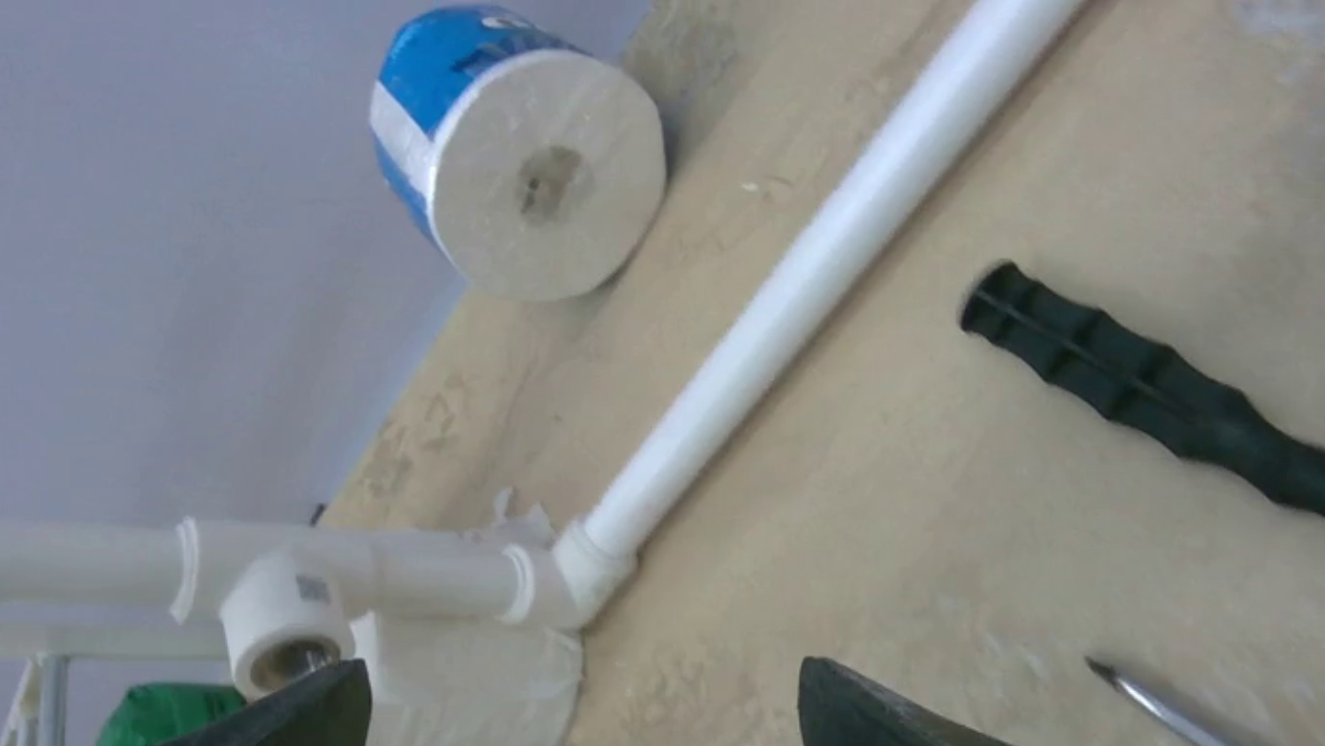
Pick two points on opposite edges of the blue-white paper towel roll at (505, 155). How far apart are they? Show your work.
True span ≈ 13.8 cm
Edges: (375, 87), (644, 229)
Apparent span = √((644 − 375)² + (229 − 87)²) = 304 px
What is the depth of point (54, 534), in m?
0.243
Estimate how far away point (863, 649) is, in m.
0.269
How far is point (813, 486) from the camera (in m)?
0.294
